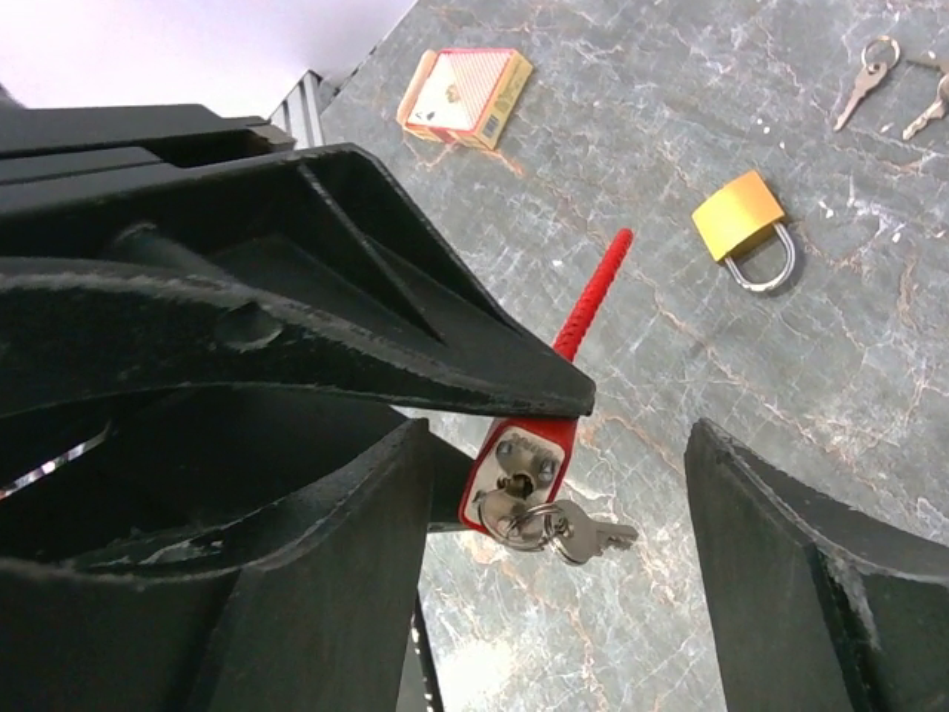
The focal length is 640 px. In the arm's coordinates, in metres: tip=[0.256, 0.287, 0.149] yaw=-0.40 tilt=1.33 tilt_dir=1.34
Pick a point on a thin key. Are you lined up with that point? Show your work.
Thin key: pixel (872, 73)
Going straight down, the gripper lands at: (559, 430)
Gap right in the image: about 0.072 m
Gap up in the image: about 0.186 m
Image right, in the arm's axes = (cos(yaw), sin(yaw)) = (cos(-0.40), sin(-0.40)) = (0.921, -0.389)
Image up, in the arm's axes = (-sin(yaw), cos(yaw)) = (0.389, 0.921)
Move = gap right * image right + gap up * image up = 0.072 * (0.921, -0.389) + 0.186 * (0.389, 0.921) = (0.139, 0.143) m
New position = tip + move = (0.256, 0.287) + (0.139, 0.143) = (0.395, 0.430) m
Length of the move = sqrt(0.139^2 + 0.143^2) = 0.199 m
Lined up (within 0.02 m)? 0.199 >= 0.02, so no
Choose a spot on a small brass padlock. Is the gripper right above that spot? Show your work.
Small brass padlock: pixel (742, 211)
Going straight down, the gripper lands at: (559, 430)
Gap right in the image: about 0.009 m
Gap up in the image: about 0.132 m
Image right, in the arm's axes = (cos(yaw), sin(yaw)) = (cos(-0.40), sin(-0.40)) = (0.921, -0.389)
Image up, in the arm's axes = (-sin(yaw), cos(yaw)) = (0.389, 0.921)
Move = gap right * image right + gap up * image up = 0.009 * (0.921, -0.389) + 0.132 * (0.389, 0.921) = (0.060, 0.118) m
New position = tip + move = (0.256, 0.287) + (0.060, 0.118) = (0.316, 0.405) m
Length of the move = sqrt(0.060^2 + 0.118^2) = 0.132 m
Lined up (within 0.02 m)? 0.132 >= 0.02, so no
